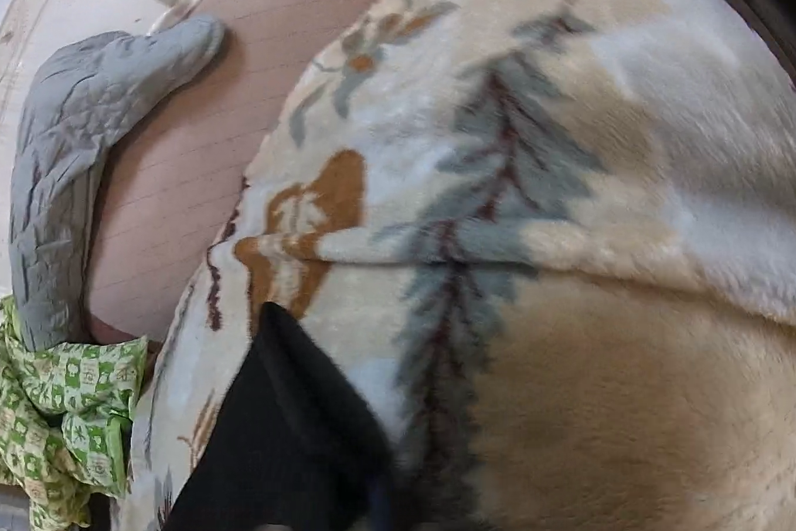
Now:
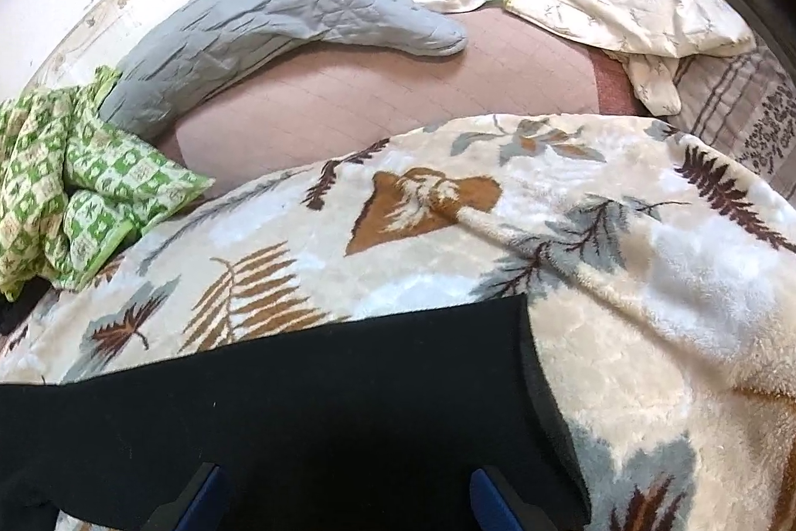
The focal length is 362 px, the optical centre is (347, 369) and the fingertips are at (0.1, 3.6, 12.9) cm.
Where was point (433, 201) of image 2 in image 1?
[290, 252]
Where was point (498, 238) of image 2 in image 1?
[384, 260]
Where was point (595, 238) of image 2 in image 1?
[522, 141]
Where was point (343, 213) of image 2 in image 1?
[237, 322]
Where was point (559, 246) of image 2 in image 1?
[468, 216]
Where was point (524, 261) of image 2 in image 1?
[440, 273]
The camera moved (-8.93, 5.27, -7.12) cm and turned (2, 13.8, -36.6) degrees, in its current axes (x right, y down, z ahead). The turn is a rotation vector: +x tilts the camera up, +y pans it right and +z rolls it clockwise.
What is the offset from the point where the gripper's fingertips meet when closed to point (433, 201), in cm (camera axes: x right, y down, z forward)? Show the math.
Same point in image 1: (290, 252)
Lens distortion: large, but it has little effect on this depth
With the camera's turn undone = (290, 252) rotated by (-2, -13.8, 36.6) degrees = (285, 222)
Parallax in x = 285 - 433 = -148 px
Pixels from centre = 285 - 347 = -62 px
Depth = (focal length * move right - pixels from centre * move ahead) / parallax = (362 * (-8.93) - (-62) * (-7.12)) / (-148) = (-3232.66 - 441.44) / (-148) = -3674.1 / (-148) = 24.8 cm
Right of the camera ~ 6.5 cm
Down from the camera ~ -12.8 cm
From the fingertips = (right, down, depth) - fingertips = (6.5, -12.8, 24.8) - (0.1, 3.6, 12.9) = (6.4, -16.4, 11.9) cm
Between the fingers? no
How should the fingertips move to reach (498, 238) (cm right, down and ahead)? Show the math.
Same point in image 1: (384, 260)
Lens distortion: too large to triangulate
Estimated depth ~ 20.2 cm
Right of the camera ~ 9.5 cm
Down from the camera ~ -8.2 cm
From the fingertips = (right, down, depth) - fingertips = (9.5, -8.2, 20.2) - (0.1, 3.6, 12.9) = (9.4, -11.8, 7.3) cm
Between the fingers? no
